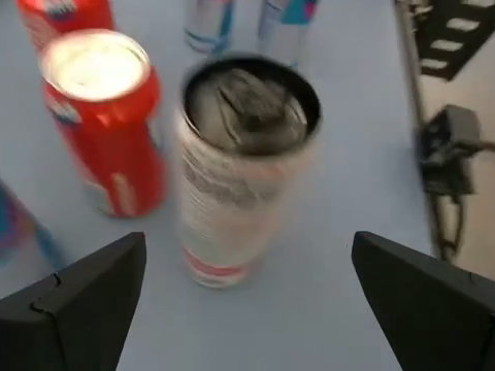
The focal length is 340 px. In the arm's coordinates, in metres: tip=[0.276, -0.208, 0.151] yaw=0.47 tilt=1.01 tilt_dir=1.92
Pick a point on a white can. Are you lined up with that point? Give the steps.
White can: at (234, 184)
Where the gripper would land if lowered vertically: (192, 347)
Gap right in the picture ≈ -0.006 m (measured in the arm's xy plane; from this camera angle, the point appears right of the landing spot)
Gap up in the picture ≈ 0.020 m
Picture right, in the arm's axes = (cos(yaw), sin(yaw)) = (cos(0.47), sin(0.47)) = (0.892, 0.453)
Picture up, in the arm's axes = (-sin(yaw), cos(yaw)) = (-0.453, 0.892)
Move = gap right × picture right + gap up × picture up = -0.006 × (0.892, 0.453) + 0.020 × (-0.453, 0.892) = (-0.014, 0.015) m
New position = tip + move = (0.276, -0.208) + (-0.014, 0.015) = (0.262, -0.193) m
Distance to move = √((-0.014)² + 0.015²) = 0.021 m
Lined up (within 0.02 m)? 0.021 ≥ 0.02, so no
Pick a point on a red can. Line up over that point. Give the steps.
Red can: at (102, 88)
Where the gripper would land if lowered vertically: (192, 347)
Gap right in the picture ≈ -0.067 m
Gap up in the picture ≈ 0.090 m
Picture right, in the arm's axes = (cos(yaw), sin(yaw)) = (cos(0.47), sin(0.47)) = (0.892, 0.453)
Picture up, in the arm's axes = (-sin(yaw), cos(yaw)) = (-0.453, 0.892)
Move = gap right × picture right + gap up × picture up = -0.067 × (0.892, 0.453) + 0.090 × (-0.453, 0.892) = (-0.101, 0.050) m
New position = tip + move = (0.276, -0.208) + (-0.101, 0.050) = (0.175, -0.158) m
Distance to move = √((-0.101)² + 0.050²) = 0.113 m
Lined up already (within 0.02 m)? 0.113 ≥ 0.02, so no
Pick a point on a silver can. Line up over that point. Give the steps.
Silver can: at (251, 107)
Where the gripper would land if lowered vertically: (192, 347)
Gap right in the picture ≈ -0.002 m
Gap up in the picture ≈ 0.049 m
Picture right, in the arm's axes = (cos(yaw), sin(yaw)) = (cos(0.47), sin(0.47)) = (0.892, 0.453)
Picture up, in the arm's axes = (-sin(yaw), cos(yaw)) = (-0.453, 0.892)
Move = gap right × picture right + gap up × picture up = -0.002 × (0.892, 0.453) + 0.049 × (-0.453, 0.892) = (-0.024, 0.043) m
New position = tip + move = (0.276, -0.208) + (-0.024, 0.043) = (0.252, -0.165) m
Distance to move = √((-0.024)² + 0.043²) = 0.049 m
Lined up already (within 0.02 m)? 0.049 ≥ 0.02, so no
